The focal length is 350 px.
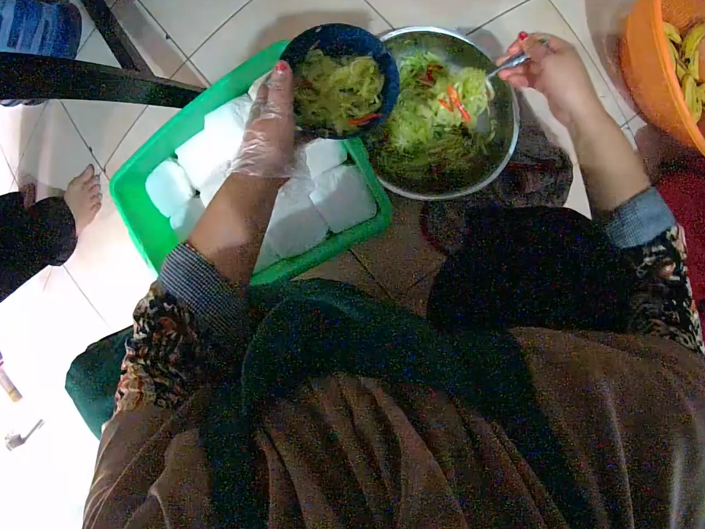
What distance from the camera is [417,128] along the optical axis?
48.1 cm

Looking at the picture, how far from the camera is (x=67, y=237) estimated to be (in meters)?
0.592

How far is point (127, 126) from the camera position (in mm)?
554

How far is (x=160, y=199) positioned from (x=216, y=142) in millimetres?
155

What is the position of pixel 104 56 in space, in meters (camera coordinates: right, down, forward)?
(-0.341, -0.284, 0.316)

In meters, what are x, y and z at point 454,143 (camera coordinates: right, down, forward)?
(0.157, -0.190, 0.501)

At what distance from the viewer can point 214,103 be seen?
444 mm

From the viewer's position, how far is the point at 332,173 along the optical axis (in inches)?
18.62

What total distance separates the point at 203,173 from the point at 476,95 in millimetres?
428

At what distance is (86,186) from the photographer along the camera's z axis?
0.573m

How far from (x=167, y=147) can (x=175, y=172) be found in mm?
51

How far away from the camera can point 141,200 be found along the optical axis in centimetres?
52.0

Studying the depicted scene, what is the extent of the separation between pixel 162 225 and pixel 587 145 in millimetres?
633

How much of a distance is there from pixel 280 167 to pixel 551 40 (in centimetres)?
32.7

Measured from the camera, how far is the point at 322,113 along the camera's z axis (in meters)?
0.350

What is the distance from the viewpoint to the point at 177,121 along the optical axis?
433 millimetres

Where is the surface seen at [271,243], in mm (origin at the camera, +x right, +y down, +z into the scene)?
(-122, -32, 513)
